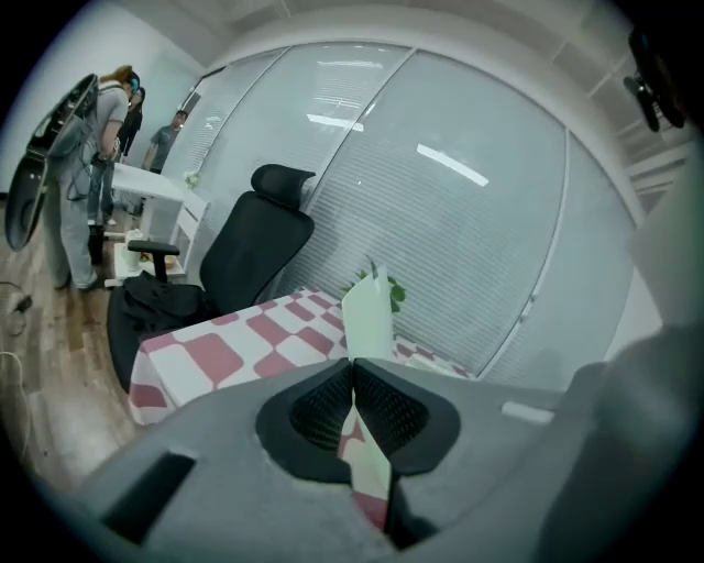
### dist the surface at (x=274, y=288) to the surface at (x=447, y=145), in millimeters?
1056 mm

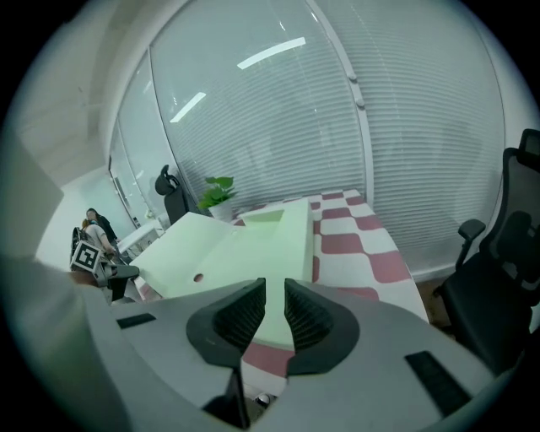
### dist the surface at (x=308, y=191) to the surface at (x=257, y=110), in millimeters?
444 mm

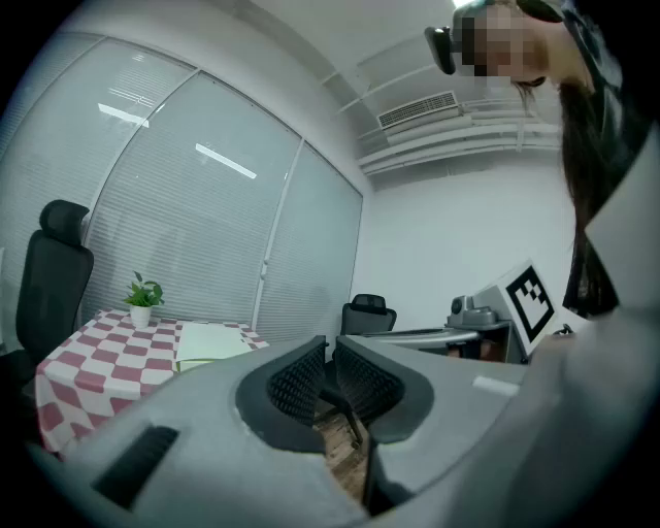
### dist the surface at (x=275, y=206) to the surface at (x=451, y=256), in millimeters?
1759 mm

